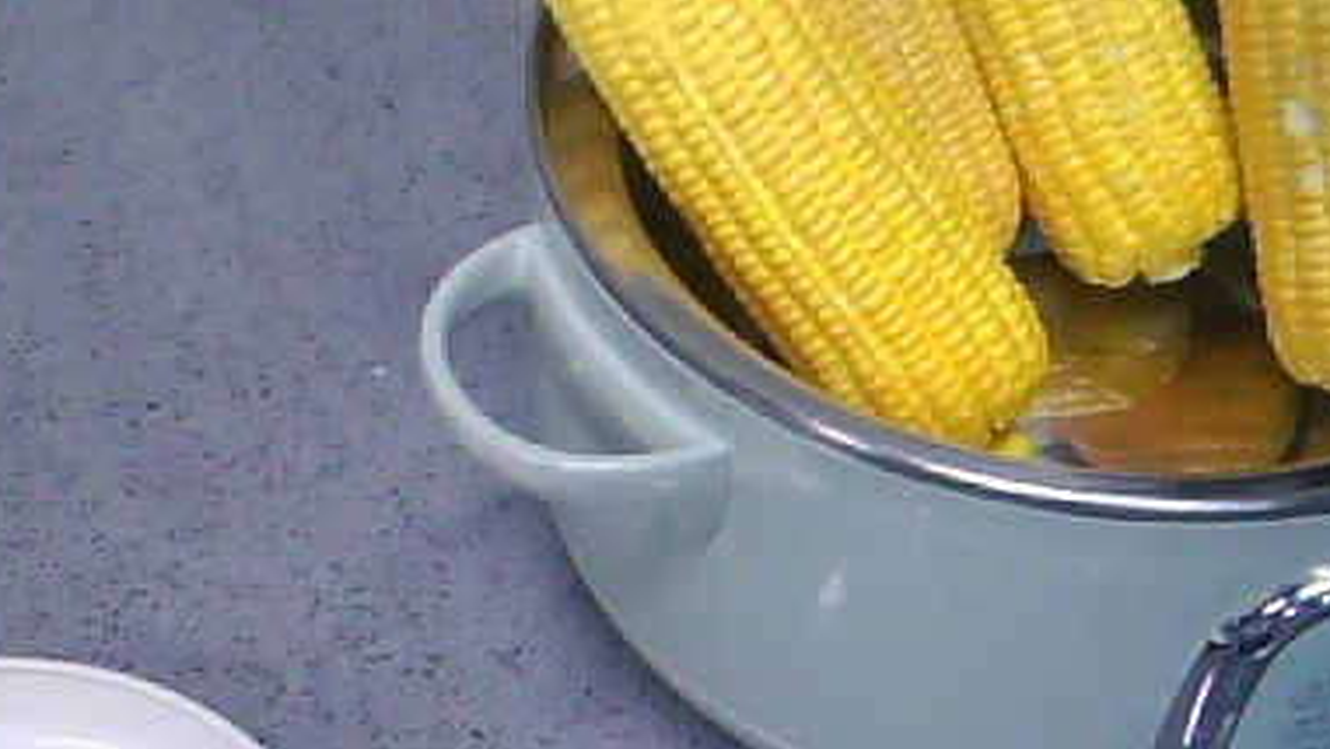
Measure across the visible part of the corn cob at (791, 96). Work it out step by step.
Physical size: about 5.0 cm
Opposite edges: (665, 184), (864, 46)
Size in the image = sqrt((864 - 665)^2 + (184 - 46)^2) = 242 px
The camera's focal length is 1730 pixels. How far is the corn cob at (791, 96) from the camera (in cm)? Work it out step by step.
Distance from the camera = focal length * physical size / size in the image = 1730 * 5.0 / 242 = 35.7 cm
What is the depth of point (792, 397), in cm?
31.3
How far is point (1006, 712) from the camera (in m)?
0.338
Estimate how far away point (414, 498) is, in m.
0.472
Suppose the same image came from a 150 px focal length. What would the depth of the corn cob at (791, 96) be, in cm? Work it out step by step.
Distance from the camera = focal length * physical size / size in the image = 150 * 5.0 / 242 = 3.1 cm
